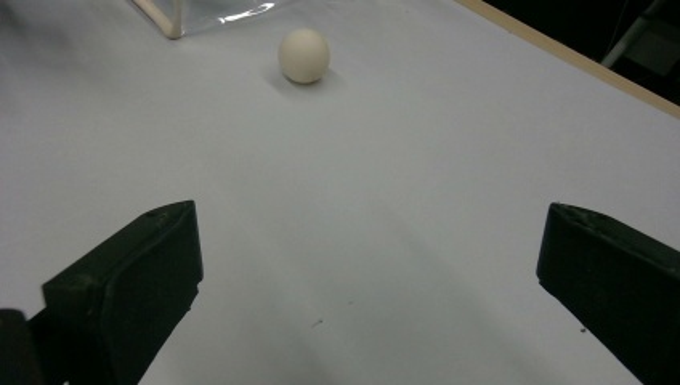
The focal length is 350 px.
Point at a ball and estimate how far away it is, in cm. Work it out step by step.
Location: (305, 55)
Edges: (303, 29), (303, 84)
Span in the image = 84 - 29 = 55 px
True span ≈ 3.9 cm
Distance from the camera = focal length × true span / span in the image = 350 × 3.9 / 55 = 24.8 cm
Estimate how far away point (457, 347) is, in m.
0.165
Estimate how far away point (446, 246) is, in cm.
20.0
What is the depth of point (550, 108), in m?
0.307
